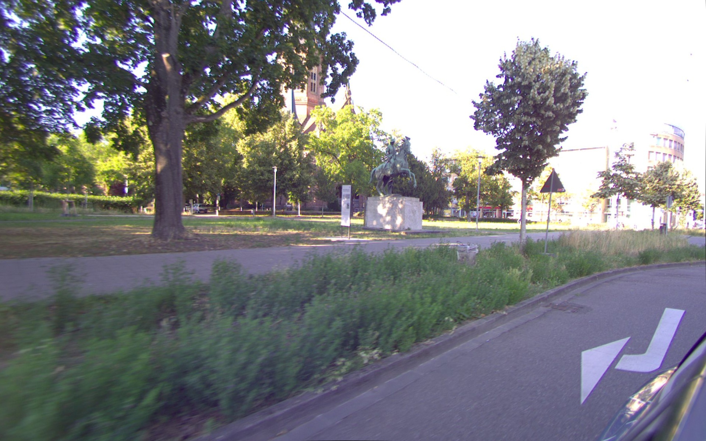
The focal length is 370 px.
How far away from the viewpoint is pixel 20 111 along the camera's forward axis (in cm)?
1190

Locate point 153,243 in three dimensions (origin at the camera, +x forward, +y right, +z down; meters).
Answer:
(9.38, -5.00, 0.67)

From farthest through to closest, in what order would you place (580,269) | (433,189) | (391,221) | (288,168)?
(433,189)
(288,168)
(391,221)
(580,269)

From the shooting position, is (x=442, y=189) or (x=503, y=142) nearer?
(x=503, y=142)

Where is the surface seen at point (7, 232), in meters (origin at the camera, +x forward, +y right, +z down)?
(11.77, -11.00, 0.49)

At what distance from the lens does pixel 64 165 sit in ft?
80.9

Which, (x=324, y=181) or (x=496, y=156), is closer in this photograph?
(x=496, y=156)

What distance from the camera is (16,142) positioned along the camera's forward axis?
11755 millimetres

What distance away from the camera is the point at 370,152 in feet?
180

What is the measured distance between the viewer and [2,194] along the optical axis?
33370mm

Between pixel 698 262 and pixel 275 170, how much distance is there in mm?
30177

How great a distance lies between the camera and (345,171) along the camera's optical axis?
4979 centimetres

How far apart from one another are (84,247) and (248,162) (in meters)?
31.6

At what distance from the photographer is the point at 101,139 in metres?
15.8

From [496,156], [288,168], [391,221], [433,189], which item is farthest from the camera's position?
[433,189]

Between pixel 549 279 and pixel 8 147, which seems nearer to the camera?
pixel 549 279

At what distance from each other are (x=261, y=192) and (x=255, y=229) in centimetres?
3096

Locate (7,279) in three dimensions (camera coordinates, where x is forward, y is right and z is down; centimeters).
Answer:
(553, -515, 92)

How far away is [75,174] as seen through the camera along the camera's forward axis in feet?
82.2

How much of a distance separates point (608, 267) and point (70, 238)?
15.2m

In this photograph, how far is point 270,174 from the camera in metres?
39.8

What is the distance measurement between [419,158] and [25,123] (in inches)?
2247

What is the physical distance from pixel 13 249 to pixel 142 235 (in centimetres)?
365
